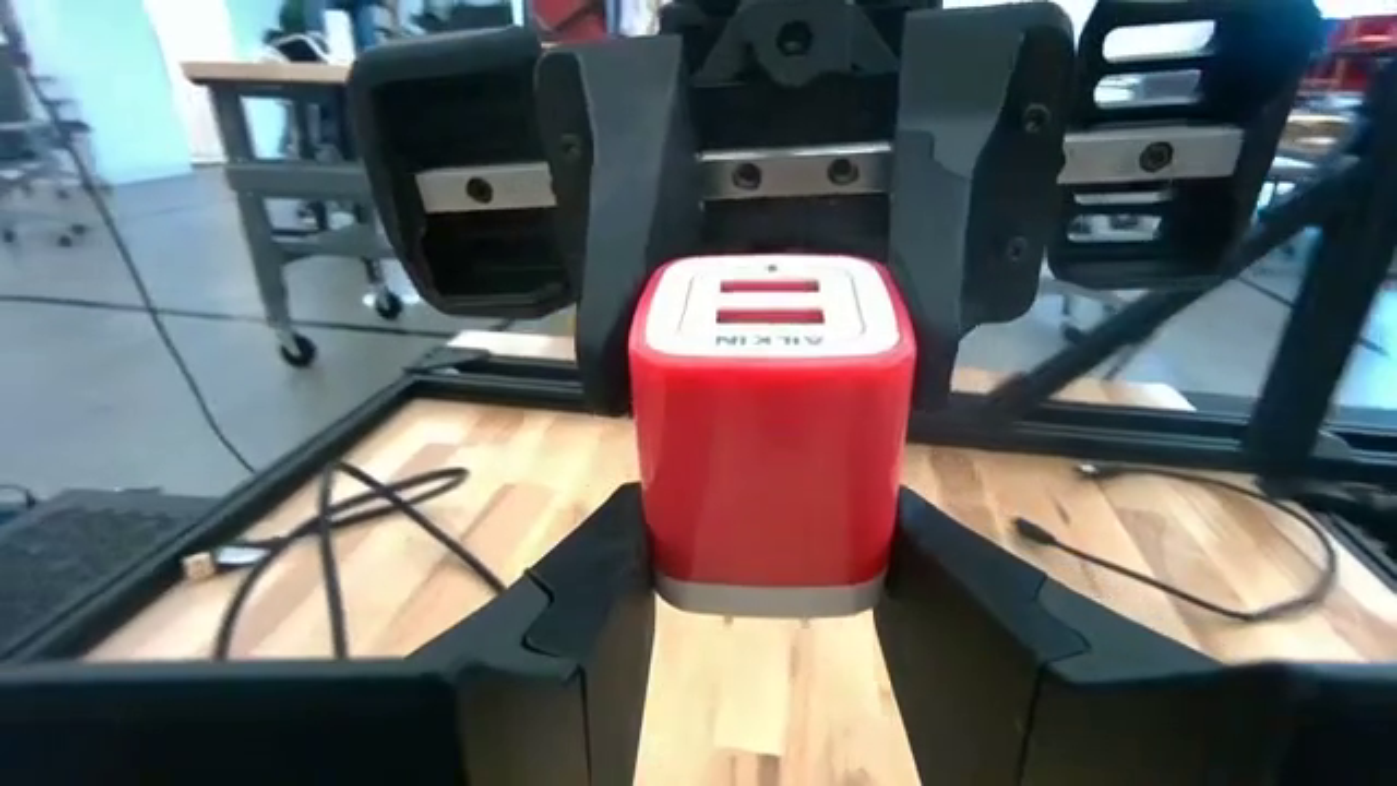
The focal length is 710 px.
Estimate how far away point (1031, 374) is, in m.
0.573
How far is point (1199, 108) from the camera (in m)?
0.142
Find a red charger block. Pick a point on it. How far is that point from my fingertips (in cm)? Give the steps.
Where the fingertips would meet: at (769, 523), depth ≈ 11.0 cm
Red charger block: at (769, 437), depth ≈ 7.7 cm
Forward = object depth − fingertip depth = 7.7 − 11.0 = -3.3 cm
Right of the fingertips ≈ -0.3 cm
Down from the fingertips ≈ -1.5 cm
Distance = √(forward² + right² + down²) = √((-3.3)² + (-0.3)² + (-1.5)²) = 3.6 cm
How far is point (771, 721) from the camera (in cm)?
33.5
